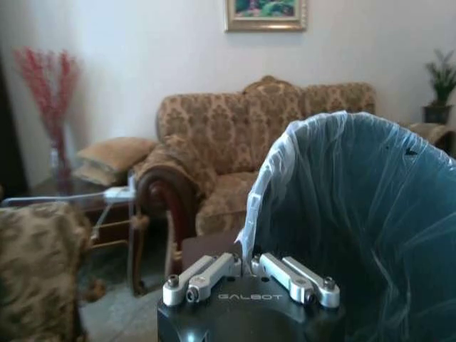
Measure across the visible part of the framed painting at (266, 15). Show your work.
Actual size ≈ 81.5 cm
Opposite edges: (225, 15), (306, 15)
Apparent size = 306 − 225 = 81 px
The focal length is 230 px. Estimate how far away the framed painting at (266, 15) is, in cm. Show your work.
Depth = focal length × actual size / apparent size = 230 × 81.5 / 81 = 231.4 cm
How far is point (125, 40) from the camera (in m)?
1.994
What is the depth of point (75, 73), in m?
1.952
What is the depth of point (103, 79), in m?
2.005
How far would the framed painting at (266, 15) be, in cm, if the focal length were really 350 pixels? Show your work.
Depth = focal length × actual size / apparent size = 350 × 81.5 / 81 = 352.2 cm
